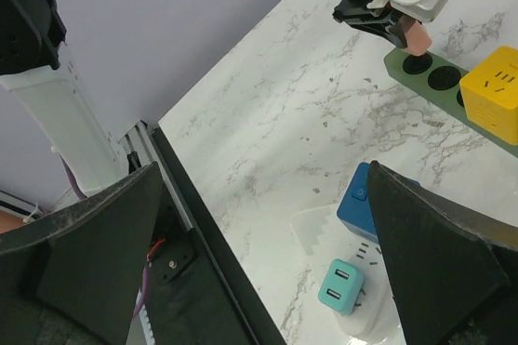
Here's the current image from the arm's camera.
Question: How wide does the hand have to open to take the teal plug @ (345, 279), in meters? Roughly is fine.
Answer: 0.03 meters

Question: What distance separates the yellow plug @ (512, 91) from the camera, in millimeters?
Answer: 318 millimeters

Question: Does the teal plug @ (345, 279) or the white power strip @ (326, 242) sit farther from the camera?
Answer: the white power strip

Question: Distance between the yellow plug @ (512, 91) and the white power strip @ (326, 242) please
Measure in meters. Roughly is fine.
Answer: 0.23 meters

